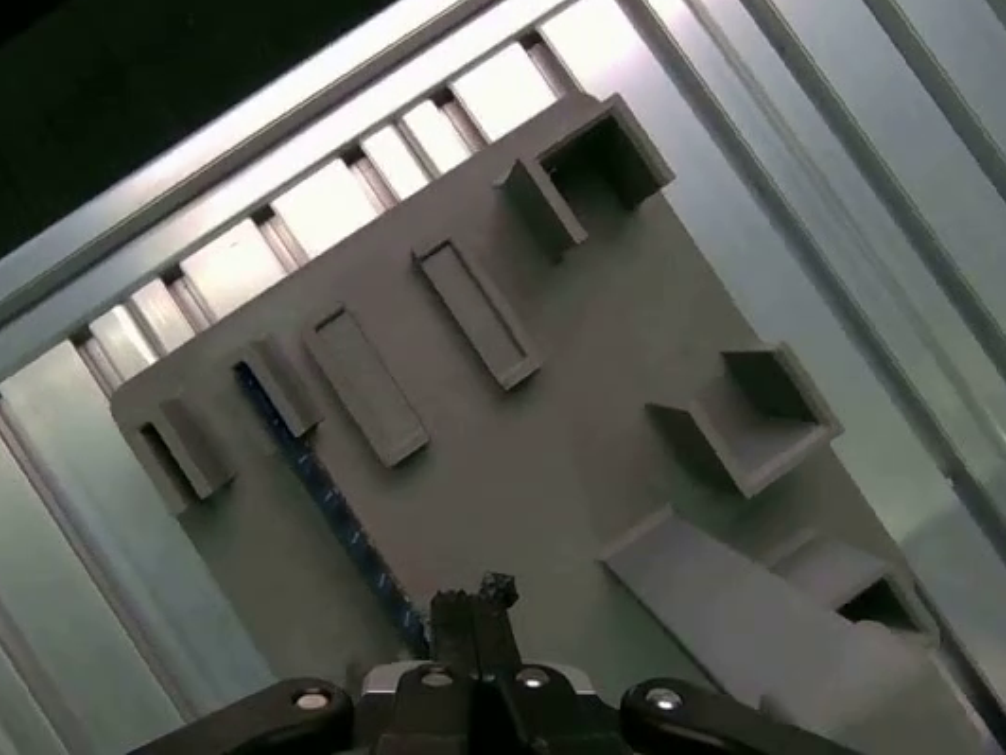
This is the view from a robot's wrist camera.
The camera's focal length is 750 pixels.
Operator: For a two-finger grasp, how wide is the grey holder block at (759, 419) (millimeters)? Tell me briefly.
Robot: 45 millimeters
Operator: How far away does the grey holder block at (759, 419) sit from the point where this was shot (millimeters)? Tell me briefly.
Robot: 259 millimeters, roughly.
